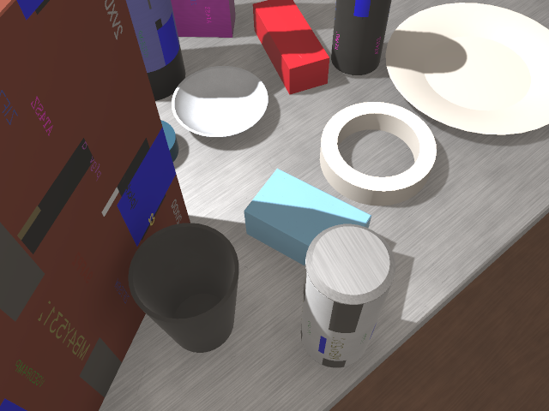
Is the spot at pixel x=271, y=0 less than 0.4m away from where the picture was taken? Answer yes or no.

no

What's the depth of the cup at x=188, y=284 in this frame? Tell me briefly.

The camera is 0.434m from the cup at x=188, y=284.

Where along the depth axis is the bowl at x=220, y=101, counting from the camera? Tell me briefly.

Depth: 0.565m.

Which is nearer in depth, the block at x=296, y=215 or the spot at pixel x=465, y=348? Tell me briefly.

The closer one is the block at x=296, y=215.

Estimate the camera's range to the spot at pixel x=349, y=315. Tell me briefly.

I'd estimate 0.323m.

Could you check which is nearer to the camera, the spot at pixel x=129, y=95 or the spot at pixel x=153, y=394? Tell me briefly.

The spot at pixel x=129, y=95, I think.

